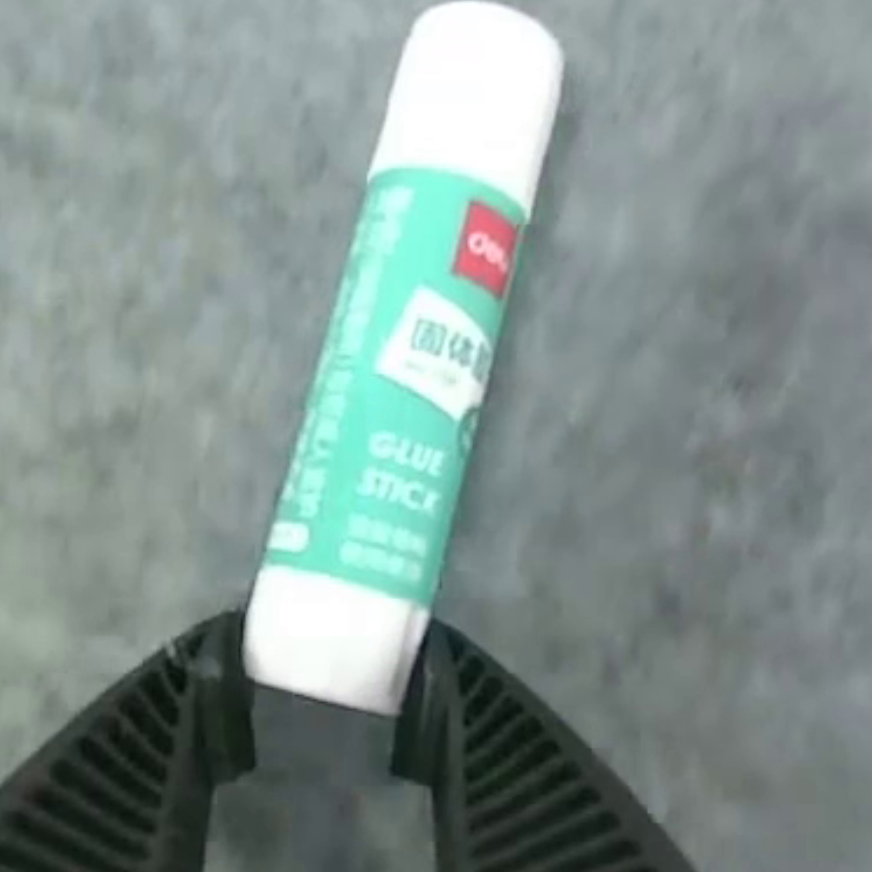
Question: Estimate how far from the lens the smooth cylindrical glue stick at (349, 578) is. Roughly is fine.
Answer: Roughly 0.13 m from the viewpoint.

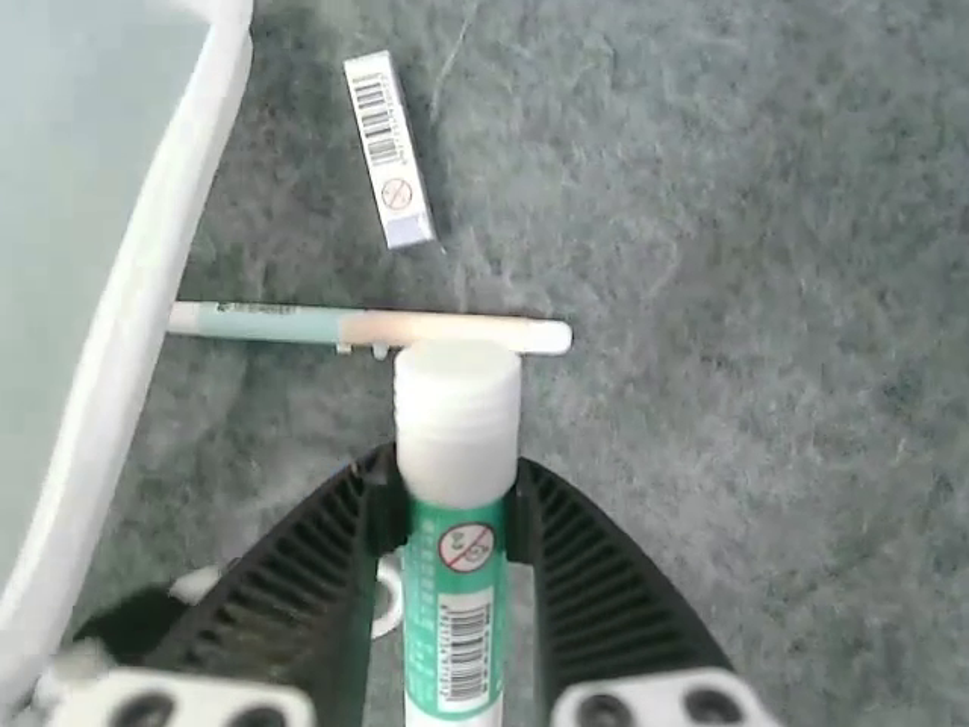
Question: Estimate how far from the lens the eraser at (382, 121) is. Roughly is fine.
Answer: Roughly 0.23 m from the viewpoint.

